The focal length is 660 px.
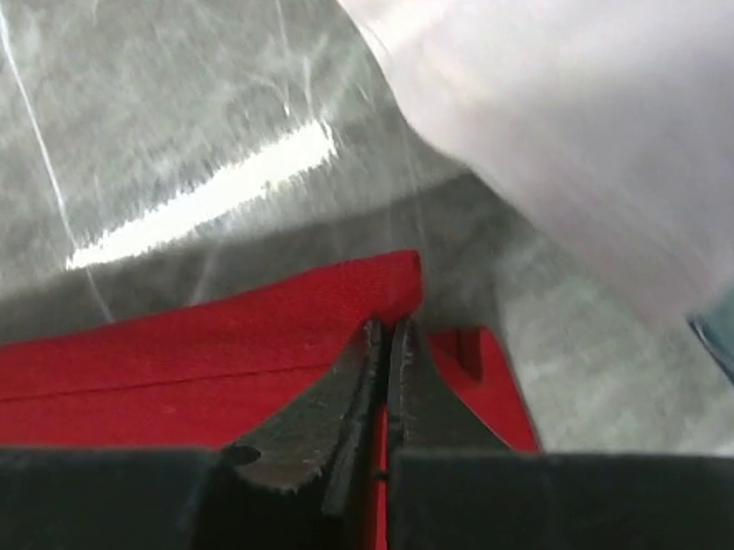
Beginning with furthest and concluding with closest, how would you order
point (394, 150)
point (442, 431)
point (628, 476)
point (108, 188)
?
1. point (108, 188)
2. point (394, 150)
3. point (442, 431)
4. point (628, 476)

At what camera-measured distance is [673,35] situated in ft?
0.272

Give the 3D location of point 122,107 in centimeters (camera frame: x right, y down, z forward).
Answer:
(-8.1, -5.6, 22.0)

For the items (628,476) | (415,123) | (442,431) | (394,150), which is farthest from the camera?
(394,150)

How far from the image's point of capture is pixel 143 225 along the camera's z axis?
23.2cm

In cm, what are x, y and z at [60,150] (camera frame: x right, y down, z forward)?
(-10.5, -4.3, 22.9)

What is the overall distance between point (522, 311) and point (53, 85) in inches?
6.85

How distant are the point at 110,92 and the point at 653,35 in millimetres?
186

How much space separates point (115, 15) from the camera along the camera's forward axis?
212 millimetres

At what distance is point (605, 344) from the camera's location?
215mm

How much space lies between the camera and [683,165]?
0.311ft

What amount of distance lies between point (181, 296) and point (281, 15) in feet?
0.337

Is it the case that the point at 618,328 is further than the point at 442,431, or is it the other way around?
the point at 618,328

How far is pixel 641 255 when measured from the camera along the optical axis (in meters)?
0.109

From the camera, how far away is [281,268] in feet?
0.747

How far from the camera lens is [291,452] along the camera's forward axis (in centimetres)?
7.9

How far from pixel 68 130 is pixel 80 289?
0.057 metres

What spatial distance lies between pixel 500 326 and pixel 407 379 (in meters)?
0.120

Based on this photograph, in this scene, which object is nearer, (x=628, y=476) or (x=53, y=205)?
(x=628, y=476)

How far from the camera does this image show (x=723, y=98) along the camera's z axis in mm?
86

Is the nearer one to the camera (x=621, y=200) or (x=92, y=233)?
(x=621, y=200)

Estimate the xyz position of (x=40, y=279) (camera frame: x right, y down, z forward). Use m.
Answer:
(-0.119, 0.002, 0.246)
